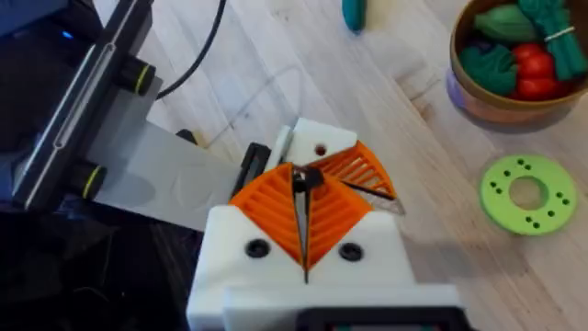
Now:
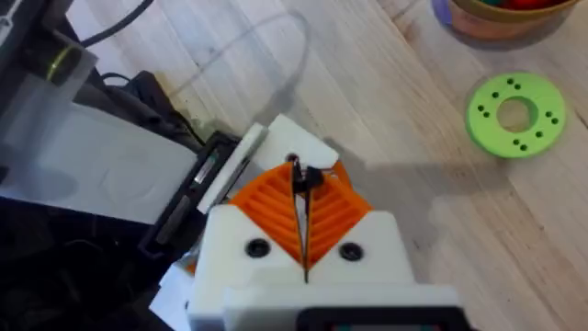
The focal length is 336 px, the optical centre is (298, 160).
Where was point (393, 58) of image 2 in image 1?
[411, 133]
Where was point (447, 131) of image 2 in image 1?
[462, 203]
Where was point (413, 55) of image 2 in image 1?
[429, 132]
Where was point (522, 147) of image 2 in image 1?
[535, 225]
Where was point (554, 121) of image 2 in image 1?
[565, 202]
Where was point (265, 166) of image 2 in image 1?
hidden
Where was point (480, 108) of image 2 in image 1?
[493, 184]
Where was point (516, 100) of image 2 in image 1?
[527, 179]
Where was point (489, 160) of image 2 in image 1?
[503, 235]
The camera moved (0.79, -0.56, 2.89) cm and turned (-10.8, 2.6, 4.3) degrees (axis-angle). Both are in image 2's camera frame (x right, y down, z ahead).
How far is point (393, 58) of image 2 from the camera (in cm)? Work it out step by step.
Same point in image 1: (411, 133)
Lens distortion: small
Without the rotation = (411, 133) rotated by (10.8, -2.6, -4.3) degrees = (393, 60)
Parallax in y = 60 - 58 = 2 px, too small to triangulate
Depth ~ 38.7 cm
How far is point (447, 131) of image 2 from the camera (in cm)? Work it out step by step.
Same point in image 1: (462, 203)
Lens distortion: small
Without the rotation = (462, 203) rotated by (10.8, -2.6, -4.3) degrees = (443, 128)
Parallax in x = 443 - 447 = -4 px, too small to triangulate
Depth ~ 37.3 cm
